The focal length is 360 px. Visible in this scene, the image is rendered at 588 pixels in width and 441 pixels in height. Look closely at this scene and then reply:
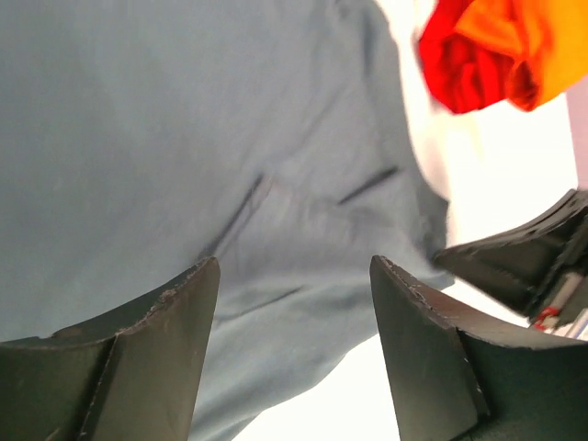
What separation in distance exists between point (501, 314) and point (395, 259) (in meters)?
0.199

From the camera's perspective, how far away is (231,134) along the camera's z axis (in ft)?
0.782

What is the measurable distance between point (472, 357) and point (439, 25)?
0.335m

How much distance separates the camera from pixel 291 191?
259 mm

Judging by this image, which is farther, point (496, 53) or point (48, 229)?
point (496, 53)

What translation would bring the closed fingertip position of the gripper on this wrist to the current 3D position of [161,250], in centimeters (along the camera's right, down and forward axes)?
(-7.9, 0.3, 7.0)

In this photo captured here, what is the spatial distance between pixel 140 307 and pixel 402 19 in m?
0.332

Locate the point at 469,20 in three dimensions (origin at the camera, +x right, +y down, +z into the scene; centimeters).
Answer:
(15.0, -16.7, 30.2)

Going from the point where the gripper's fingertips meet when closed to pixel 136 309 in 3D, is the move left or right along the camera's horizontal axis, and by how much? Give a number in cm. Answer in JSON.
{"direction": "left", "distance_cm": 3.8}

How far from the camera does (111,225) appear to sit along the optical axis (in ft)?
0.671

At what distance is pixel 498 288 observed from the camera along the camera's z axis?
10.70 inches

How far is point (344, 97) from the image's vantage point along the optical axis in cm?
28.2

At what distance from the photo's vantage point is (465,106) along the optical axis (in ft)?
1.062

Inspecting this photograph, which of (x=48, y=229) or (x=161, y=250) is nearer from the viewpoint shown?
(x=48, y=229)

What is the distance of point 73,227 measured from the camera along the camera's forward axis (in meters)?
0.195

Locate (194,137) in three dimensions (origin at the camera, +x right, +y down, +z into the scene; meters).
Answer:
(-0.063, -0.051, 0.226)

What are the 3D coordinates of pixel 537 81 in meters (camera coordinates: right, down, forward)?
(0.207, -0.115, 0.301)

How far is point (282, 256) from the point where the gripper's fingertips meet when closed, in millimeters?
107

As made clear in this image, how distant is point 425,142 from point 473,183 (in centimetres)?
8.7

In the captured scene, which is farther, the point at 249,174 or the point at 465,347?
the point at 249,174

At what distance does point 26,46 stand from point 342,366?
294 mm

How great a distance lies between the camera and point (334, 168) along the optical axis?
27.9cm

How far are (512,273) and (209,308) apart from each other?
9.29 inches

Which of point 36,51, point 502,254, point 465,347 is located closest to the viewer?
point 465,347

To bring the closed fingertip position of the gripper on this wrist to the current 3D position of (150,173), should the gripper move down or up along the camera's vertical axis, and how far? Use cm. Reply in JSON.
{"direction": "up", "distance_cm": 4.4}

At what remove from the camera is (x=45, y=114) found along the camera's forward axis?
0.186 m

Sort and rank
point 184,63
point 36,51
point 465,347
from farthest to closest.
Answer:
point 184,63, point 36,51, point 465,347
